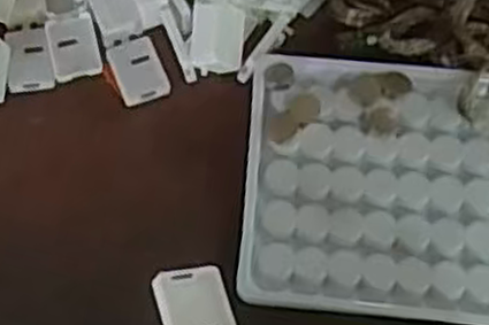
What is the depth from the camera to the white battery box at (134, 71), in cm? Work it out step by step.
Edge pixels: (127, 40), (150, 102)
True span across the line of sight ≈ 2.7 cm
Apparent span = √((150 - 127)² + (102 - 40)²) = 66 px
Focal length ≈ 880 px
Depth = focal length · true span / apparent span = 880 · 2.7 / 66 = 36.0 cm
